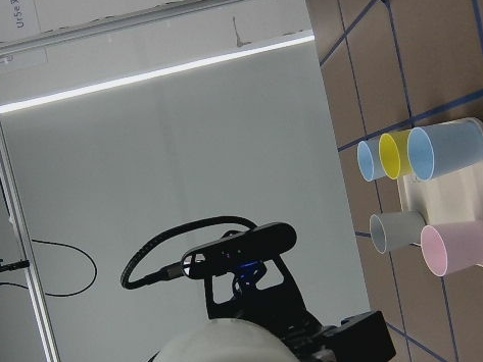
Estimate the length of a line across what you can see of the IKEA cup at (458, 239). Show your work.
True span ≈ 6.7 cm
Edges: (457, 222), (462, 268)
Apparent span = sqrt((462 - 457)^2 + (268 - 222)^2) = 46 px
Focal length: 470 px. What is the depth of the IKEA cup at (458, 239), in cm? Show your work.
Distance from the camera = focal length * true span / apparent span = 470 * 6.7 / 46 = 68.5 cm
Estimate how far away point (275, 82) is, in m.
2.197
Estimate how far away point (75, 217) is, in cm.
228.7
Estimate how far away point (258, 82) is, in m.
2.199
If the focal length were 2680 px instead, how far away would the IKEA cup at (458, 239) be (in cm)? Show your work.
Distance from the camera = focal length * true span / apparent span = 2680 * 6.7 / 46 = 390.3 cm
